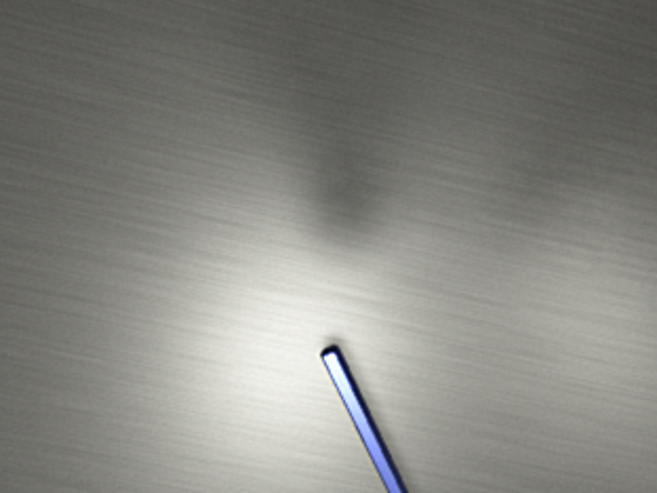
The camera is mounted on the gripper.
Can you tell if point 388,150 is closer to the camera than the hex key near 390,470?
Yes
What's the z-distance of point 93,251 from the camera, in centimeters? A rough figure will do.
It's 16 centimeters away.
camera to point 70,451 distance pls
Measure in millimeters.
The camera is 177 millimeters from point 70,451.
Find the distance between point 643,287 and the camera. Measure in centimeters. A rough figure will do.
It's about 15 centimeters away.
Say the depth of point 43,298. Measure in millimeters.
It's about 162 millimeters away.
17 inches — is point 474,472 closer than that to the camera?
Yes
